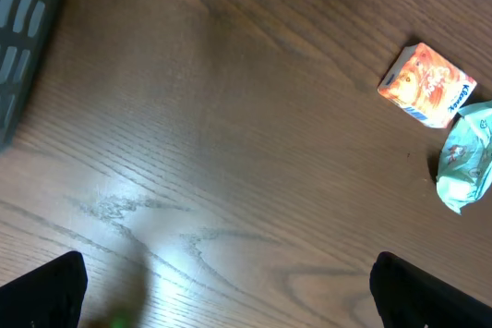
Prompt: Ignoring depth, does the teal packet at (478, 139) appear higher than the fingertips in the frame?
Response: Yes

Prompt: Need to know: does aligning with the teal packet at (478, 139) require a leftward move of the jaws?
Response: No

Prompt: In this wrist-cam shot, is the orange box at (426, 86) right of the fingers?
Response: Yes

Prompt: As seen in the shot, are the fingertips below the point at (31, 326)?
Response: No

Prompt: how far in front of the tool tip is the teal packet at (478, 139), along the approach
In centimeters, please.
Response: 21.4 centimeters

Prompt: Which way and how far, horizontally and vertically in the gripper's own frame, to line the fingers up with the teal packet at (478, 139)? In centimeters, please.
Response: 25.9 centimeters to the right / 4.1 centimeters down

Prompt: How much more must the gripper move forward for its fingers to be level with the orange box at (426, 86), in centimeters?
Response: 21.2 centimeters

